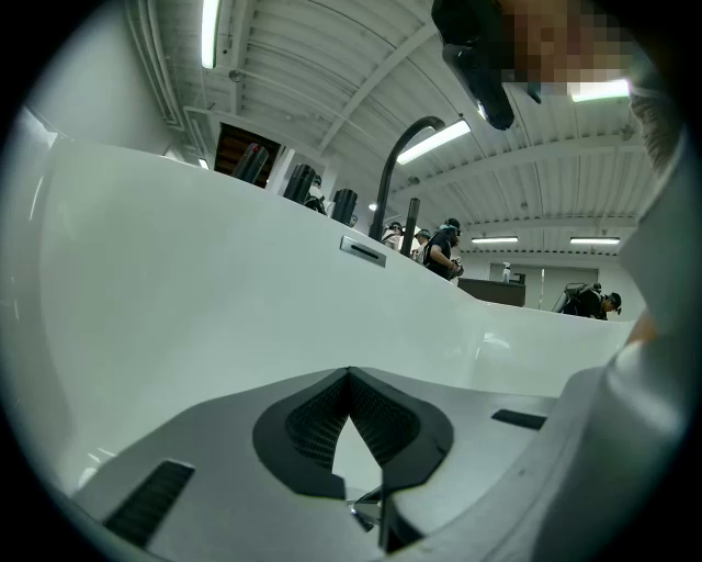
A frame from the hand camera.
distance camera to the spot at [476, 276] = 160.9 in
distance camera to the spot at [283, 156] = 98.6 in
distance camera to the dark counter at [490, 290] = 34.8 in
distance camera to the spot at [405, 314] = 14.6 in
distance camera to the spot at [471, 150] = 68.3 in
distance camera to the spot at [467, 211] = 122.9 in
